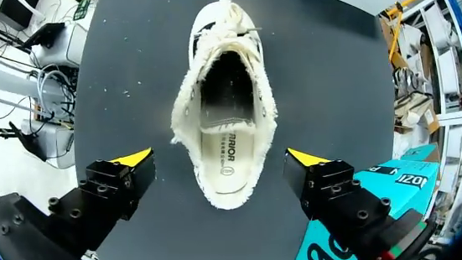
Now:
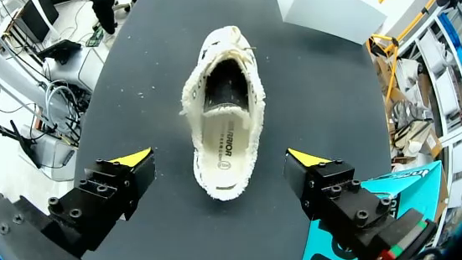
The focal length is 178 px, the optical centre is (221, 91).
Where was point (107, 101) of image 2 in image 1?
[93, 105]
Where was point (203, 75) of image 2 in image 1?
[196, 80]
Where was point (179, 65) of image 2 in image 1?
[167, 51]
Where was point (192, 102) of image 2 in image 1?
[186, 125]
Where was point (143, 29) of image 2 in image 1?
[121, 8]
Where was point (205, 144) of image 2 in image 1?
[204, 154]
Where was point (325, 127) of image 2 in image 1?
[333, 114]
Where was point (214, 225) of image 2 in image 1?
[220, 220]
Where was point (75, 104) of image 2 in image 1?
[68, 85]
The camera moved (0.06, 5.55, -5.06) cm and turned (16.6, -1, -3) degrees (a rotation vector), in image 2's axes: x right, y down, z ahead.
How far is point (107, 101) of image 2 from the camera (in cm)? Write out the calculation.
Same point in image 1: (93, 105)
Lens distortion: too large to triangulate
Depth by eye ≈ 26.2 cm
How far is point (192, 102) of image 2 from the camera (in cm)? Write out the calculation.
Same point in image 1: (186, 125)
Lens distortion: small
Without the rotation = (186, 125) rotated by (-16.6, 1, 3) degrees = (182, 181)
Disparity in y = 181 - 102 = 79 px
Pixels from centre = 181 - 91 = 90 px
Depth = (focal length * move down - pixels from centre * move ahead) / disparity = (178 * 5.55 - 90 * (-5.06)) / 79 = (987.9 - (-455.4)) / 79 = 1443.3 / 79 = 18.3 cm
